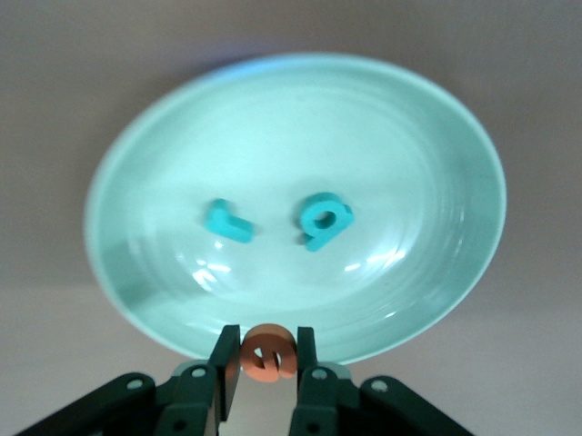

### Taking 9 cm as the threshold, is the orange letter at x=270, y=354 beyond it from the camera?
yes

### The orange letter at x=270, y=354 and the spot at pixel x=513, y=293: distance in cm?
19.1

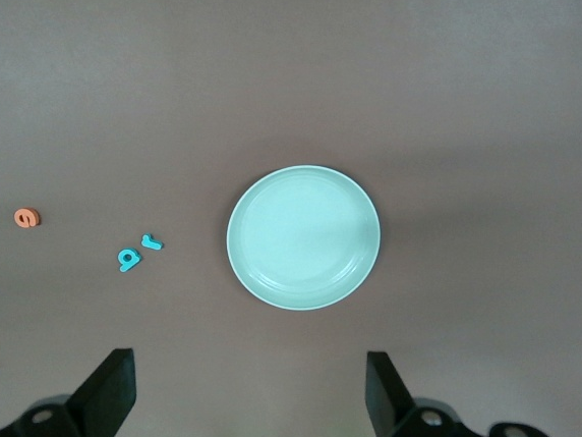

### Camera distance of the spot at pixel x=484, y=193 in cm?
53.4

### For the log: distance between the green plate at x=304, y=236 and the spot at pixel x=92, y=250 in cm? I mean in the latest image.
28.3

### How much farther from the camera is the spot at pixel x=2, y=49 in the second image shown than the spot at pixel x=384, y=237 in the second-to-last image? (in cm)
23.7

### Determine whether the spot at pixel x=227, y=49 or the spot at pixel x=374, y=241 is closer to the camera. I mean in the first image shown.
spot at pixel x=227, y=49

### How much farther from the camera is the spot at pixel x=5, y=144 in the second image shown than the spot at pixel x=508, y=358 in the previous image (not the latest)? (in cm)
16.6

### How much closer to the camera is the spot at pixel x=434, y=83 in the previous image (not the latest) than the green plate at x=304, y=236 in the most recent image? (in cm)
37.9

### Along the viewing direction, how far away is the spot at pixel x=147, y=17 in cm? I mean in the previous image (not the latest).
12.7

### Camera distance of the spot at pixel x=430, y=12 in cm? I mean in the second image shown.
46.2

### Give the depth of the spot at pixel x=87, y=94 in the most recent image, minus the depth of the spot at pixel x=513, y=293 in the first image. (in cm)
21.1

